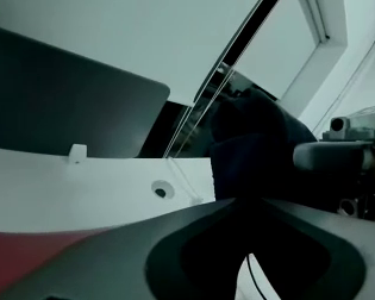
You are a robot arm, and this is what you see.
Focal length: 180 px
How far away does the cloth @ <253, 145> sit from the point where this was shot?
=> 5 in
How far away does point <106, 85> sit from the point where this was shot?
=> 13 in
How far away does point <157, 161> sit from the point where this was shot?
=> 24 in
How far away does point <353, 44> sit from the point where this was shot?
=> 33 in
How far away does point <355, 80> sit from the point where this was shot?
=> 56 in
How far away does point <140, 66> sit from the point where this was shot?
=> 21 in
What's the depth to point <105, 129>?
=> 16 in
